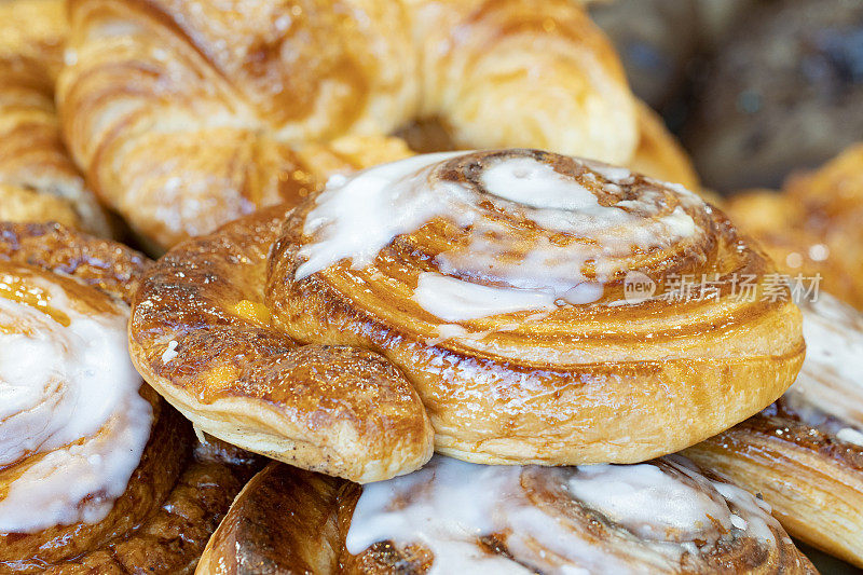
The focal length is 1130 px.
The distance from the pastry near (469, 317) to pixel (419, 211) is one inch.
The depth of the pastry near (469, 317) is eight inches.
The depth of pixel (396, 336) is eight inches.
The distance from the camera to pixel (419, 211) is eight inches.
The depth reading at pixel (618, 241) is eight inches.
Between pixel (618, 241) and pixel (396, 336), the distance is two inches.
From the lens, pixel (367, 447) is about seven inches away.
